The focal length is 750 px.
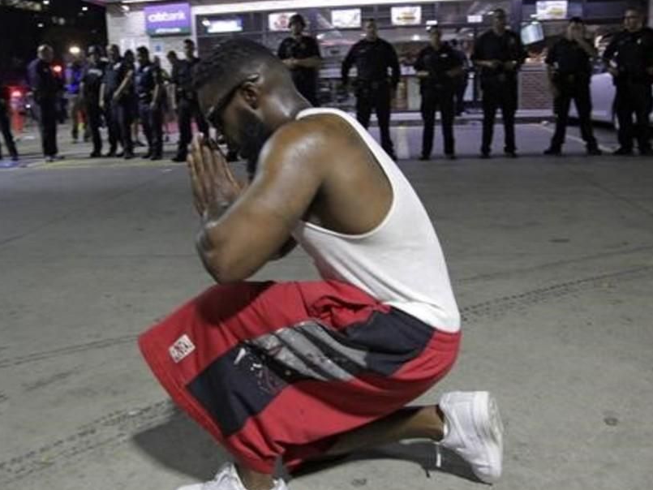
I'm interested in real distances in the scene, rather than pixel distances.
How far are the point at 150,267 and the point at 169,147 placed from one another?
868 cm

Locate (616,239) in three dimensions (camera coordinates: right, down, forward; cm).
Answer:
(187, -3, 496)

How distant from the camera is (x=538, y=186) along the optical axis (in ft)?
23.6

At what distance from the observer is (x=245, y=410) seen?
1848mm

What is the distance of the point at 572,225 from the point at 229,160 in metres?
3.59

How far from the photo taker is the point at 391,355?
74.4 inches

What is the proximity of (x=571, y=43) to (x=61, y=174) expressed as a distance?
6.53 meters

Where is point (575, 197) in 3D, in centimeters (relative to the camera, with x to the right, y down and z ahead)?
(211, -40, 650)

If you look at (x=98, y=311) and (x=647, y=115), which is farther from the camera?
(x=647, y=115)

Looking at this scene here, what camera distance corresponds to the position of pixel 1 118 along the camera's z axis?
11278 mm

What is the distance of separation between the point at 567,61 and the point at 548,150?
1.11 m

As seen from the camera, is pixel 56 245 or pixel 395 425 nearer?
pixel 395 425

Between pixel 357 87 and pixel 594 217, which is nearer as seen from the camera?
pixel 594 217

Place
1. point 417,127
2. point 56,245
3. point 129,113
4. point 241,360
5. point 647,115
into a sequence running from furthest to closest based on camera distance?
1. point 417,127
2. point 129,113
3. point 647,115
4. point 56,245
5. point 241,360

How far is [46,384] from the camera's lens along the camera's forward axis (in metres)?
2.89

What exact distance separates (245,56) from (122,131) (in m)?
9.73

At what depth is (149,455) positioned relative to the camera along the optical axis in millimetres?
2350

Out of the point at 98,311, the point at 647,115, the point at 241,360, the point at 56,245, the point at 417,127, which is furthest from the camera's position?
the point at 417,127

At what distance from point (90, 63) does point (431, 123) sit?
223 inches

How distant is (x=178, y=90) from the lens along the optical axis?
10.8 metres

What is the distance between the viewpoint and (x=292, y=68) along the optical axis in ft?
29.9

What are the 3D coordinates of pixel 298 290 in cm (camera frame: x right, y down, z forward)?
(-7, 12, 191)

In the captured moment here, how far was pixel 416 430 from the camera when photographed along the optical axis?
216 cm
